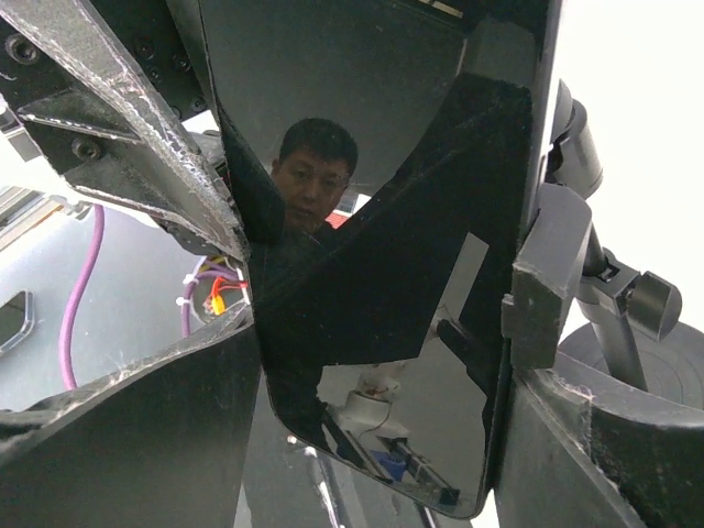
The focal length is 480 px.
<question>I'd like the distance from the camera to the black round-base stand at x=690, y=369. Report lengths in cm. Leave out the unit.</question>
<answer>28.2</answer>
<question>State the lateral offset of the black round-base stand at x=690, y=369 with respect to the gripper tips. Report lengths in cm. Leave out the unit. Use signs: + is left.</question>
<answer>-19.0</answer>
